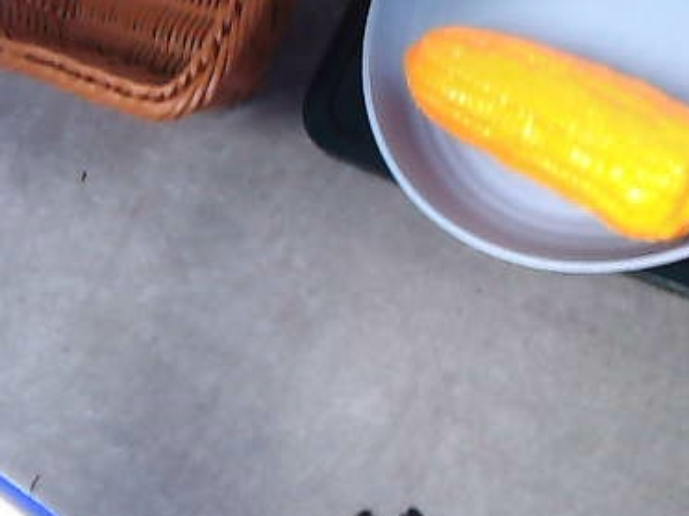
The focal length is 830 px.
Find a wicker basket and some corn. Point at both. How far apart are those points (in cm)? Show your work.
Wicker basket: at (145, 2), depth ≈ 43.9 cm
Corn: at (578, 124), depth ≈ 28.3 cm
Gap in the image plane ≈ 21.7 cm
Depth gap = 43.9 - 28.3 = 15.6 cm
Total distance = sqrt(gap in the image plane^2 + depth gap^2) = sqrt(21.7^2 + 15.6^2) = 26.7 cm
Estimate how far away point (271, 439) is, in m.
0.360
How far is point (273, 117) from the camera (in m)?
0.400
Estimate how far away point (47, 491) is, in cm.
40.4
